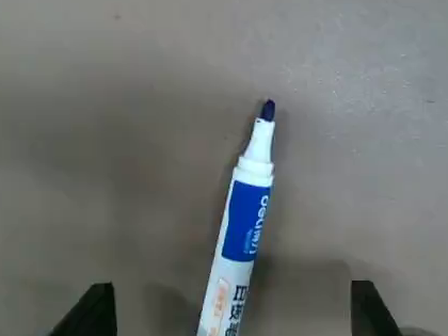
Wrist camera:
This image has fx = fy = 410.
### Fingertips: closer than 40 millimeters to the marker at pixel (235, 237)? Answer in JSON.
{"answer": true}

